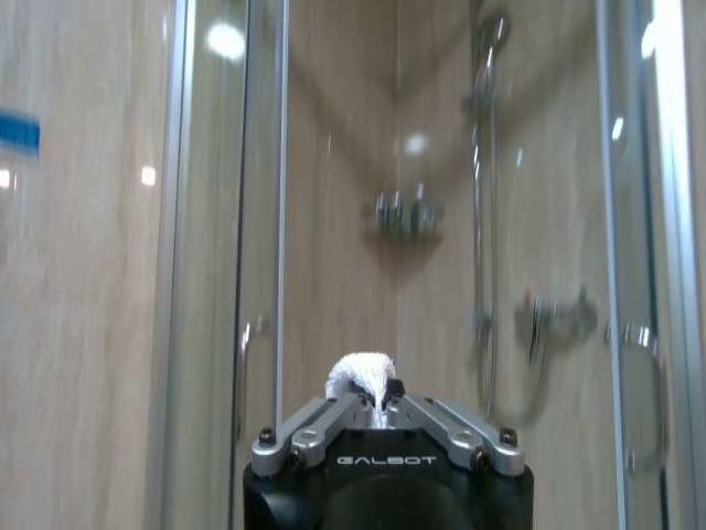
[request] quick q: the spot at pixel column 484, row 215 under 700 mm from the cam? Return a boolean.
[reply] false
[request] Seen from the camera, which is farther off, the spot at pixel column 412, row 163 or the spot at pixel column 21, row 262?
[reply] The spot at pixel column 412, row 163 is deeper.
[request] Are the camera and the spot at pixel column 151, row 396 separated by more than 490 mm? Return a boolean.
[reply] true
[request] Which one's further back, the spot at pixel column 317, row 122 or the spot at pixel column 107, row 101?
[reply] The spot at pixel column 317, row 122 lies farther out.
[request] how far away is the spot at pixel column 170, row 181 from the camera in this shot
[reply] Looks like 875 mm.
